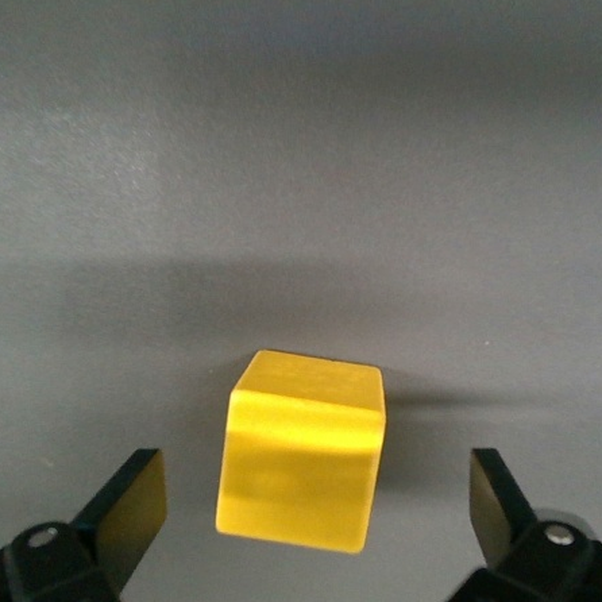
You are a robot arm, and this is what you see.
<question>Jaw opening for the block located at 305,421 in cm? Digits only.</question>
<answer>5</answer>
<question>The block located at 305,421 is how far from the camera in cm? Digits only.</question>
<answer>16</answer>
